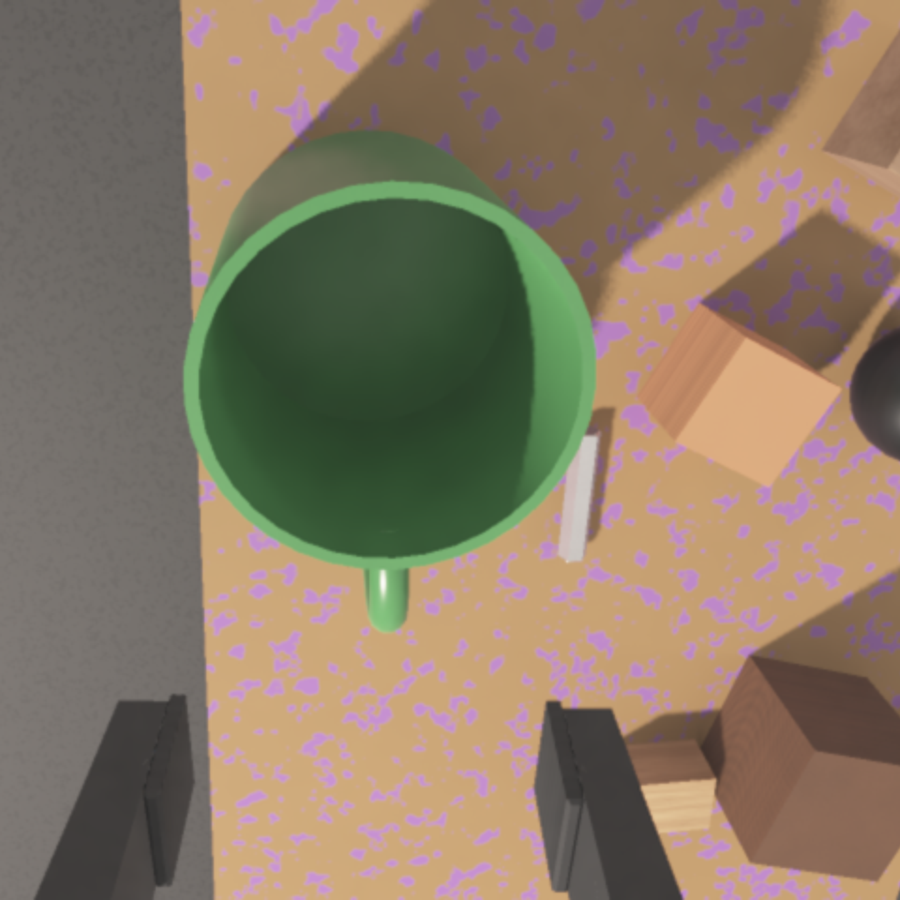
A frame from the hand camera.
The forward offset of the block located at (675, 784) from the gripper's fingertips along the tool axis is 14.3 centimeters.
Per the wrist feed, pointing the jaws at the block located at (675, 784) needs a move down.
From the fingertips, the distance to the block located at (818, 769) comes to 22.7 centimeters.
